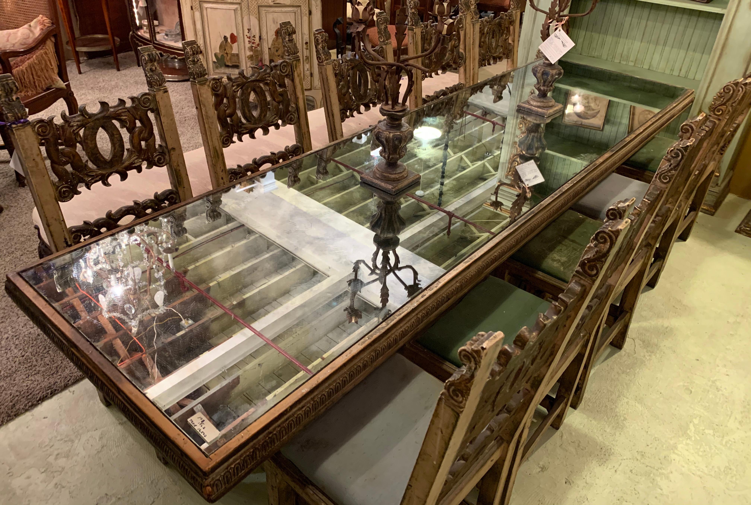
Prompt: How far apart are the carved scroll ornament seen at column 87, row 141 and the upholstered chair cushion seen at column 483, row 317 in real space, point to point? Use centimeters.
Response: 118 centimetres.

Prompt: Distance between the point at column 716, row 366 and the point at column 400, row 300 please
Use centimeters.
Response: 140 centimetres.

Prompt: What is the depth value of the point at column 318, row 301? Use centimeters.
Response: 174 centimetres.

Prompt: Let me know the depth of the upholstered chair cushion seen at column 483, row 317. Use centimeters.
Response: 203 centimetres.

